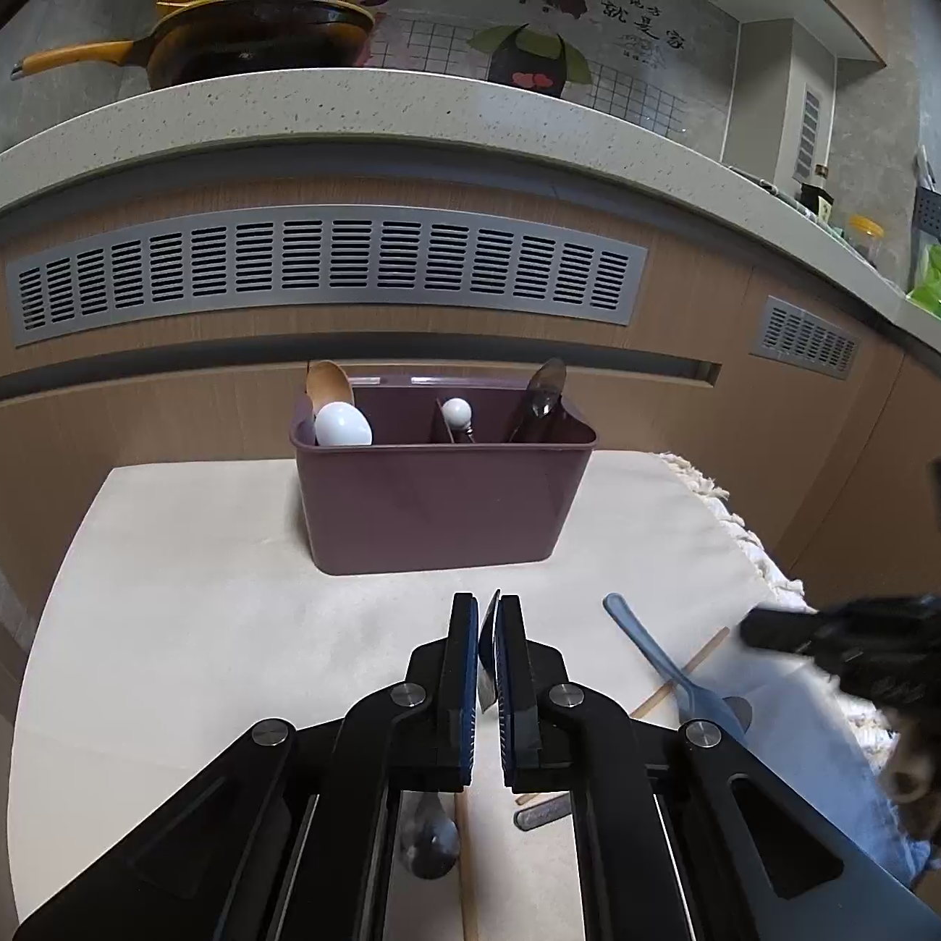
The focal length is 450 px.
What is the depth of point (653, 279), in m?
0.367
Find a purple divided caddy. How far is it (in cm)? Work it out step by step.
Position in the image: (394, 504)
Edge pixels: (299, 478), (586, 464)
Span in the image = √((586 − 299)² + (478 − 464)²) = 287 px
Actual span ≈ 17.5 cm
Depth = focal length × actual span / span in the image = 450 × 17.5 / 287 = 27.4 cm
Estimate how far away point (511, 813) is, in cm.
18.0
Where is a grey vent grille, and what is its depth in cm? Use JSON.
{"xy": [792, 334], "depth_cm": 45.2}
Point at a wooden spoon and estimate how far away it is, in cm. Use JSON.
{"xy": [326, 384], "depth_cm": 27.0}
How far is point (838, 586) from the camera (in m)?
0.636
